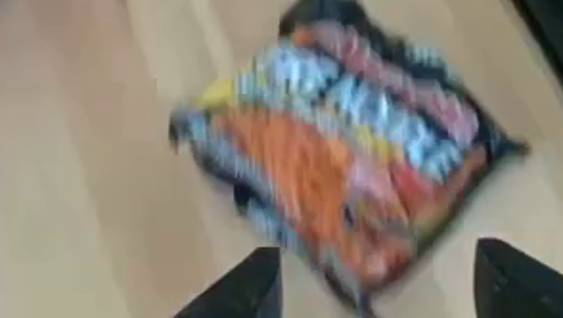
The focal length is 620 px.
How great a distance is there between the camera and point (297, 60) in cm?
29.7

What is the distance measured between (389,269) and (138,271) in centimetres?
12.0

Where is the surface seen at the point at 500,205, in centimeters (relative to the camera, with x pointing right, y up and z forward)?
(10.3, -2.2, 28.8)

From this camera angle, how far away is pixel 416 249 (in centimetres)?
26.9

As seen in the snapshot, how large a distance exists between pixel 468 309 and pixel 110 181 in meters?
0.183

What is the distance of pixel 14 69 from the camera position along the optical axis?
34.3cm

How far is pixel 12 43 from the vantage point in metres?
0.348

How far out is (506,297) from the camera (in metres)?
0.086

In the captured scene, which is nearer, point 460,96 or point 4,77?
point 460,96

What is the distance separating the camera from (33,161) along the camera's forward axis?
324 mm

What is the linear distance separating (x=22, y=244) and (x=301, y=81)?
159 millimetres

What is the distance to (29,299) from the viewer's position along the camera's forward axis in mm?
302

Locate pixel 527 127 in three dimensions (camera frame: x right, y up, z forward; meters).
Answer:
(0.119, 0.015, 0.299)

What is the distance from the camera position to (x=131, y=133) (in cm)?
32.3

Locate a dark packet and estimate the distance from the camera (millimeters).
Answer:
[347,152], 275 millimeters

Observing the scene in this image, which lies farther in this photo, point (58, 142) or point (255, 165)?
point (58, 142)

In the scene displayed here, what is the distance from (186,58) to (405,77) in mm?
118
